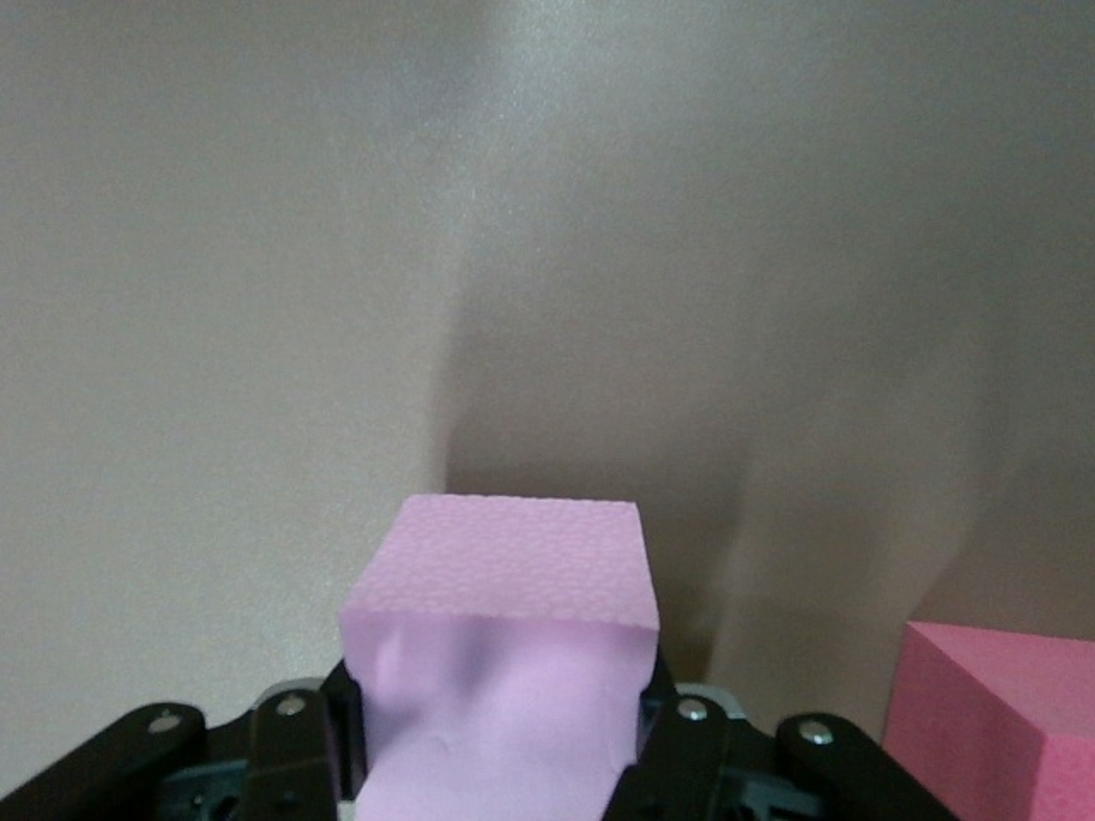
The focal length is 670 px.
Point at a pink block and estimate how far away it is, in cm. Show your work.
Location: (500, 620)
Edges: (346, 658), (654, 658)
Size in the image = 654 - 346 = 308 px
Real size ≈ 5.8 cm
Depth = focal length × real size / size in the image = 670 × 5.8 / 308 = 12.6 cm
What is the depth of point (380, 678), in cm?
12.4
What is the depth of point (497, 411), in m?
0.189
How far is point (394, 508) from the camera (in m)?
0.194
